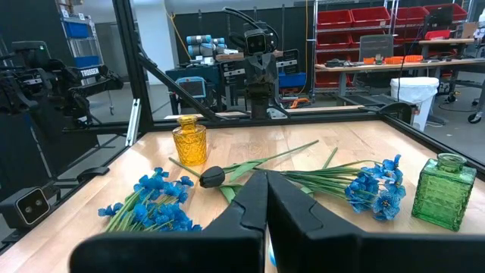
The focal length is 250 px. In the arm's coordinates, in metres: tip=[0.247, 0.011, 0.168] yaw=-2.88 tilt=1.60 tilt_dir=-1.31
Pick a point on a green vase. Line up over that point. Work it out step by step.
Green vase: pixel (447, 177)
Where the gripper would land: below the picture
Offset right in the picture ≈ 0.231 m
Offset up in the picture ≈ 0.171 m
Picture right, in the arm's axes = (cos(yaw), sin(yaw)) = (cos(-2.88), sin(-2.88)) = (-0.966, -0.259)
Picture up, in the arm's axes = (-sin(yaw), cos(yaw)) = (0.259, -0.966)
Move = offset right × picture right + offset up × picture up = 0.231 × (-0.966, -0.259) + 0.171 × (0.259, -0.966) = (-0.179, -0.225) m
Goal = tip + move = (0.247, 0.011) + (-0.179, -0.225) = (0.068, -0.214) m
Length of the move = √((-0.179)² + (-0.225)²) = 0.288 m
Lined up before moving (within 0.02 m)? 0.288 ≥ 0.02, so no
